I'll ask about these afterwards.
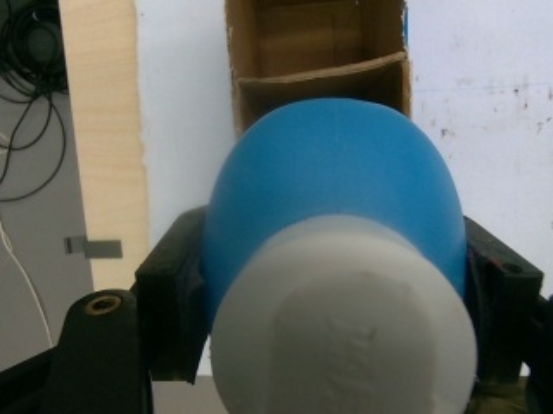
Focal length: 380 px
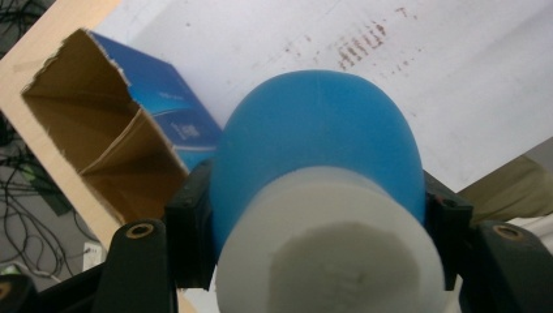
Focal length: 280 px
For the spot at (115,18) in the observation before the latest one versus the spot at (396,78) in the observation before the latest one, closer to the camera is the spot at (396,78) in the observation before the latest one.
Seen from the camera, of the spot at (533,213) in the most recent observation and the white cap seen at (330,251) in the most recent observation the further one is the spot at (533,213) in the most recent observation.
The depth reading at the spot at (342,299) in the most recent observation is 55 mm.
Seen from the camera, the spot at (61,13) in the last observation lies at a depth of 440 mm.
